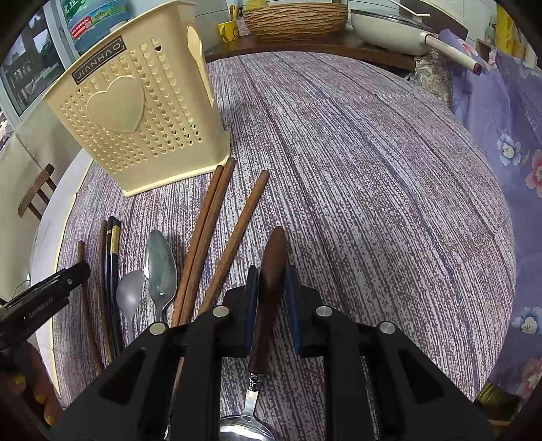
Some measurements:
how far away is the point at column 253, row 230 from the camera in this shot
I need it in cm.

15 cm

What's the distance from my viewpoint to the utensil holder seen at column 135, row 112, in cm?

12 cm

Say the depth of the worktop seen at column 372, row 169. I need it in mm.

164 mm

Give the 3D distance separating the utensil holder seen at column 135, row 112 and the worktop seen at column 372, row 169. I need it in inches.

8 in

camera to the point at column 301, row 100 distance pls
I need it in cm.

24 cm

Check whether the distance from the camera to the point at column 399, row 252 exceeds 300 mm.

no

